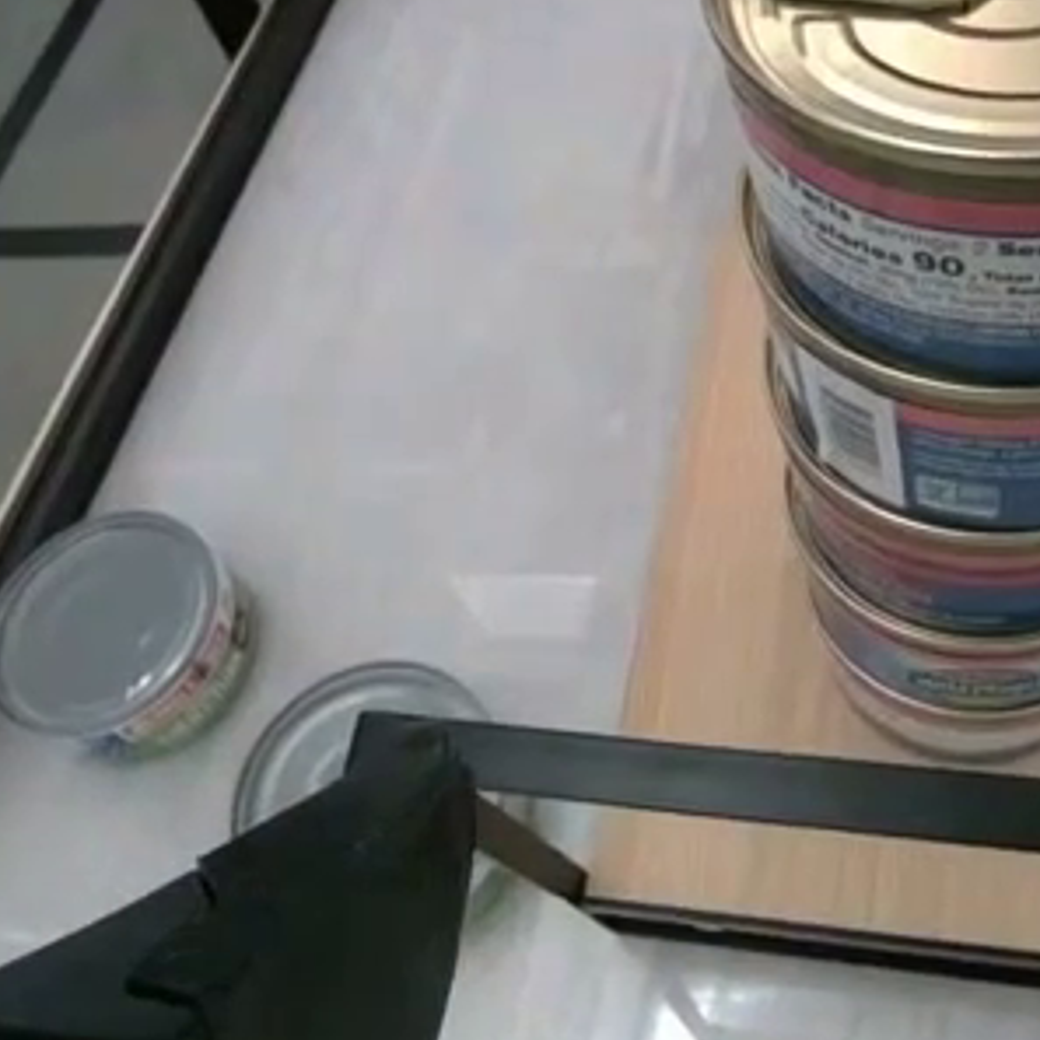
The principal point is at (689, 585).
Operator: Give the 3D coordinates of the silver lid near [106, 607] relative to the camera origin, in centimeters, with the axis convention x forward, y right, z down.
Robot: (40.5, -21.0, 0.7)
